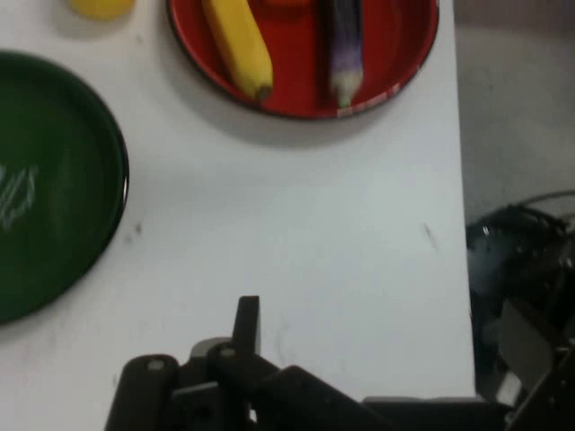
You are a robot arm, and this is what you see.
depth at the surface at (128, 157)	43.7 centimeters
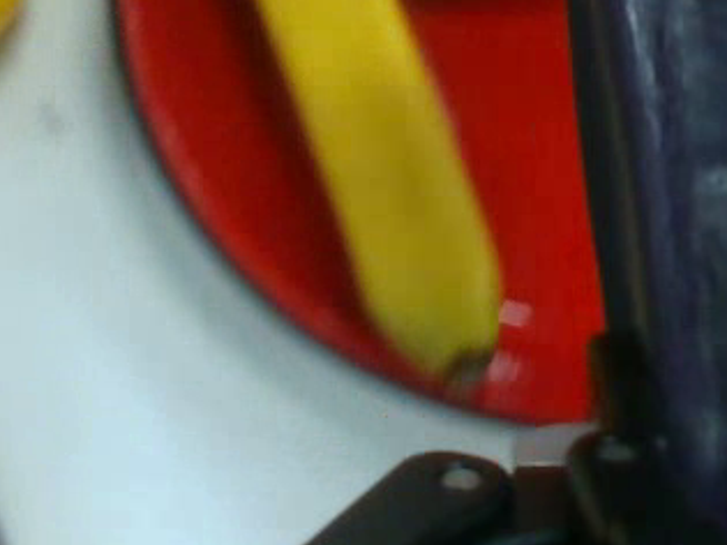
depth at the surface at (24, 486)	37.1 centimeters
